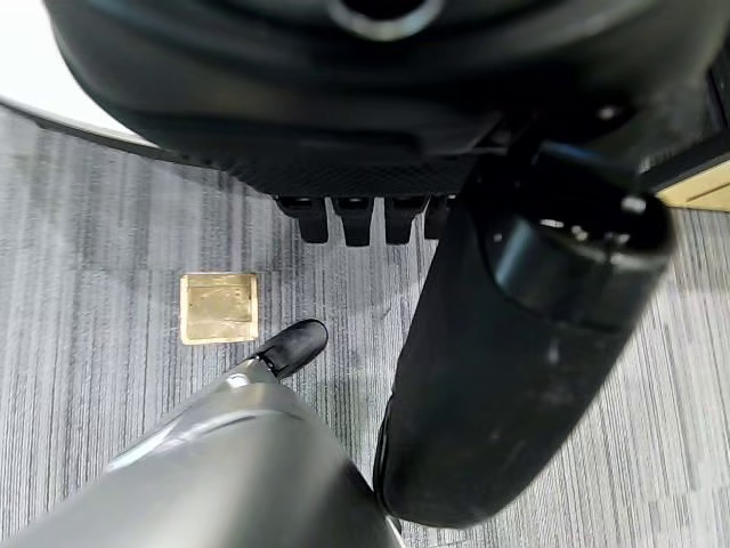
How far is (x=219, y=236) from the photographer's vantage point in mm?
592

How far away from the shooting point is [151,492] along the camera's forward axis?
92mm

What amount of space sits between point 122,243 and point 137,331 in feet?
0.478

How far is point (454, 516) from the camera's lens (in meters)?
0.080

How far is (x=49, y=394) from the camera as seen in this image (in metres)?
0.514

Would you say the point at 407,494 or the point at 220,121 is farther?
the point at 407,494

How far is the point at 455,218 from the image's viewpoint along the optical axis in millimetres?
53

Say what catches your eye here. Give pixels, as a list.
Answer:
- small gold square (218, 308)

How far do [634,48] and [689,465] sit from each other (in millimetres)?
986

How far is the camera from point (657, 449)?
0.700 meters

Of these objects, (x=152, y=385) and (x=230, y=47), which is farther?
(x=152, y=385)

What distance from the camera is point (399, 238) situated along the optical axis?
147mm

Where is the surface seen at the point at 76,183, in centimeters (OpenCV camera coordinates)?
(-49.5, -17.3, 56.2)

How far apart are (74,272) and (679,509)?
3.892 ft

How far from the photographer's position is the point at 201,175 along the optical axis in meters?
0.604

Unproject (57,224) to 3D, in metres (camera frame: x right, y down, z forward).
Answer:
(-0.513, -0.104, 0.547)

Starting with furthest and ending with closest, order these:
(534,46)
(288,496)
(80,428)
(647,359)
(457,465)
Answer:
(647,359)
(80,428)
(288,496)
(457,465)
(534,46)

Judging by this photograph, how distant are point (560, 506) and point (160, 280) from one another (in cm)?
80.9
